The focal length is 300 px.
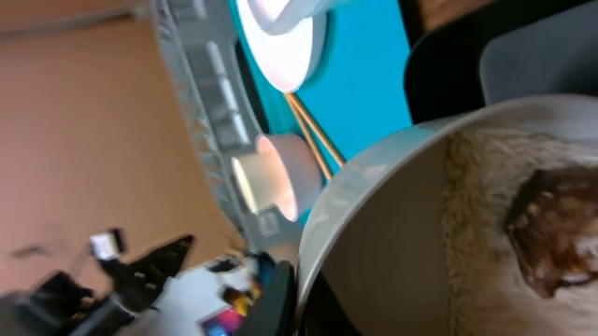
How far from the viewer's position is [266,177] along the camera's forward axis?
0.36m

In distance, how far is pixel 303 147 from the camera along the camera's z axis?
0.37 metres

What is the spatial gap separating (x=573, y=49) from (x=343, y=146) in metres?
0.20

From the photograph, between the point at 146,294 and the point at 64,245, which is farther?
the point at 64,245

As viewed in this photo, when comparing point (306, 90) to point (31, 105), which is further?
point (31, 105)

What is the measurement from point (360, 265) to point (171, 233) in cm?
101.6

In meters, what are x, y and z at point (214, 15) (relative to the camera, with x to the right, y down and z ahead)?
(-0.115, -0.213, 0.424)

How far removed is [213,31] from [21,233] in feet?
2.98

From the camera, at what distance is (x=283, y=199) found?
1.289 ft

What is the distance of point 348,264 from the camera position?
0.408ft

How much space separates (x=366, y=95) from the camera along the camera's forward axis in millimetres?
244

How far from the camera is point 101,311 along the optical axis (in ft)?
1.32

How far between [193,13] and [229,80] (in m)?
0.10

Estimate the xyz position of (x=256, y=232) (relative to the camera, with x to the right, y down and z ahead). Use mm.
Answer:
(-60, 100, 459)

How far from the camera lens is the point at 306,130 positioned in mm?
362

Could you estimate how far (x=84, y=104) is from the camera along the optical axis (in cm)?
89.6

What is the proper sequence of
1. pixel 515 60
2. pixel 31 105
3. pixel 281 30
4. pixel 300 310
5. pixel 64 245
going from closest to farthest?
pixel 300 310 → pixel 281 30 → pixel 515 60 → pixel 31 105 → pixel 64 245

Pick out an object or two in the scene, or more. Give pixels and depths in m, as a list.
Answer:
- bowl (392, 234): 0.130 m
